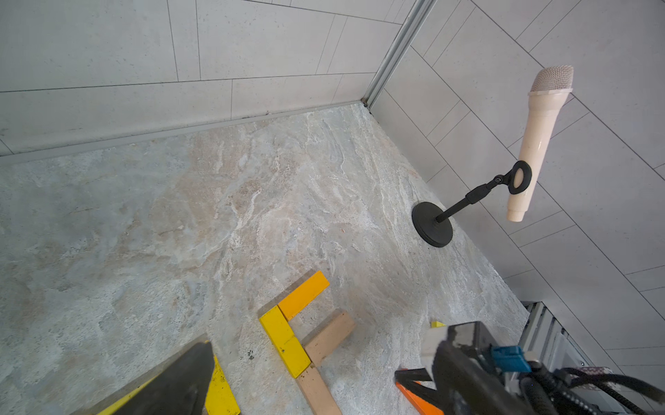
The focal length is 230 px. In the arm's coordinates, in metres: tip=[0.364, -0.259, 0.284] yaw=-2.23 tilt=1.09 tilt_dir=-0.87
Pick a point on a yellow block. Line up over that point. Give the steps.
Yellow block: pixel (312, 287)
Where the gripper would land: (247, 371)
Error right in the picture ≈ 0.084 m
Error up in the picture ≈ 0.108 m
Picture right, in the arm's axes = (cos(yaw), sin(yaw)) = (cos(-2.23), sin(-2.23)) = (-0.612, -0.790)
Picture up, in the arm's axes = (-sin(yaw), cos(yaw)) = (0.790, -0.612)
Move = error right × picture right + error up × picture up = 0.084 × (-0.612, -0.790) + 0.108 × (0.790, -0.612) = (0.034, -0.132) m
New position = tip + move = (0.364, -0.259) + (0.034, -0.132) = (0.398, -0.391) m
Distance to move = √(0.034² + (-0.132)²) = 0.136 m
Already lined up (within 0.02 m)? 0.136 ≥ 0.02, so no
